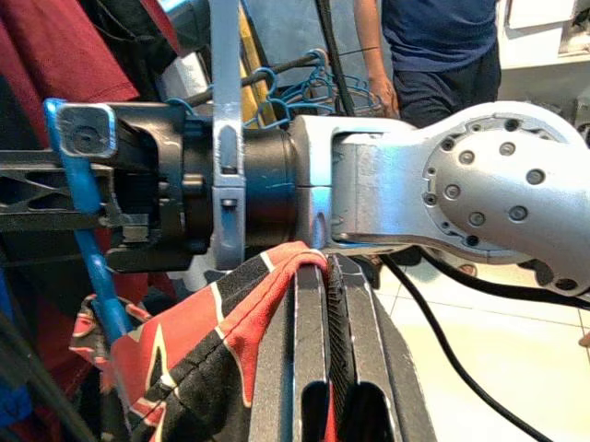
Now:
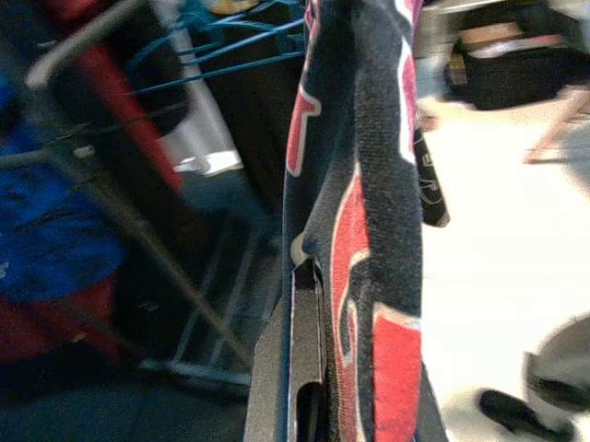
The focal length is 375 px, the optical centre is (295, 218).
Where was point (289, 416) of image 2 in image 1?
moved
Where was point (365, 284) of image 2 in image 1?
moved
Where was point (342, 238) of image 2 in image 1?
moved
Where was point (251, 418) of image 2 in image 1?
moved
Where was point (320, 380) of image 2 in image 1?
moved
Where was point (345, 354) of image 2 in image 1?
moved
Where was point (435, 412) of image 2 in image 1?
on the gripper
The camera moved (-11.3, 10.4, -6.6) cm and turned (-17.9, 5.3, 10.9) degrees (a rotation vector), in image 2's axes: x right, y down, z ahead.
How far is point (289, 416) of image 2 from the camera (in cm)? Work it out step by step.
Same point in image 1: it moved, so can't triangulate
Depth by eye: about 6.5 cm
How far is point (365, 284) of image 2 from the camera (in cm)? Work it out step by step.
Same point in image 1: it moved, so can't triangulate
Depth by eye: about 6.1 cm
